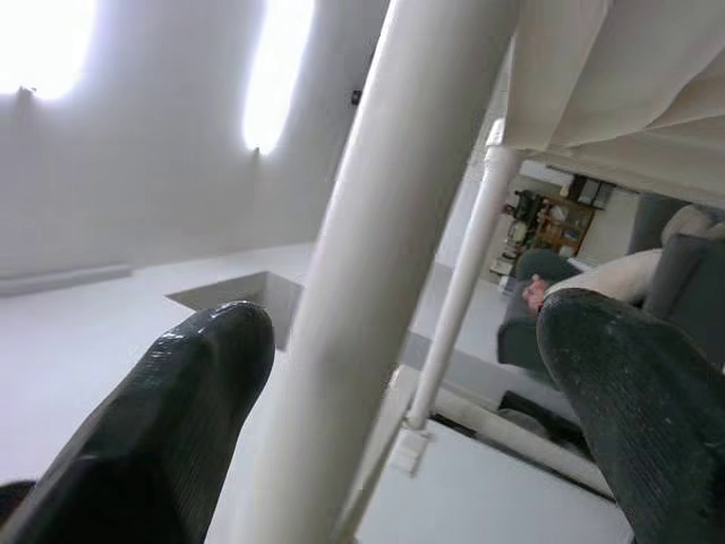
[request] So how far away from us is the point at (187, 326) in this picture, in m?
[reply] Roughly 0.08m.
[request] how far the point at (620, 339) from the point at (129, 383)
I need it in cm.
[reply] Roughly 7cm.
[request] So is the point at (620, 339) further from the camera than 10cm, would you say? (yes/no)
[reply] No.
